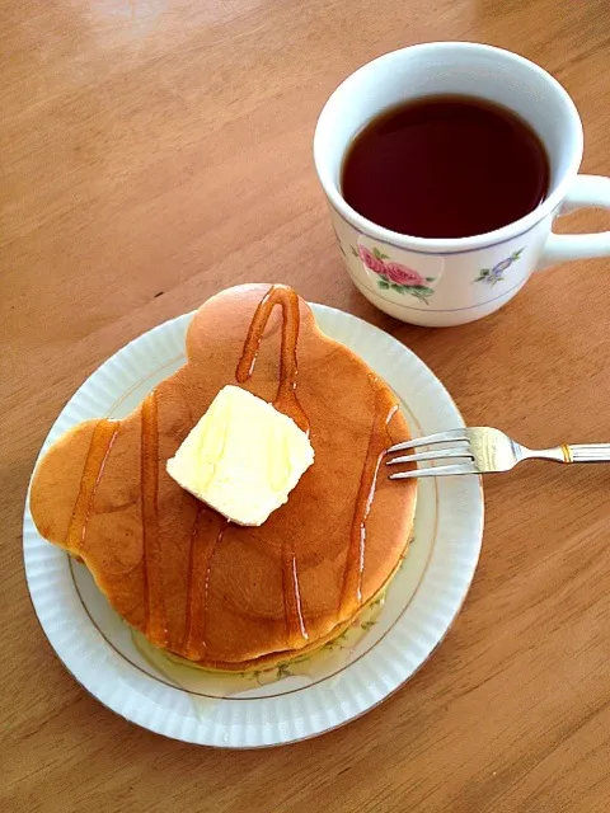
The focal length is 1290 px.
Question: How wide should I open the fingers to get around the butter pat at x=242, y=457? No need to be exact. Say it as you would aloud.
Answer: Five centimetres.

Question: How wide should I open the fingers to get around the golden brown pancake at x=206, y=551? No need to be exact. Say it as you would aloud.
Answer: Thirteen centimetres.

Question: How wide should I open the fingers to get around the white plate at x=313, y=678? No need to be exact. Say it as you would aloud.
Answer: Seventeen centimetres.

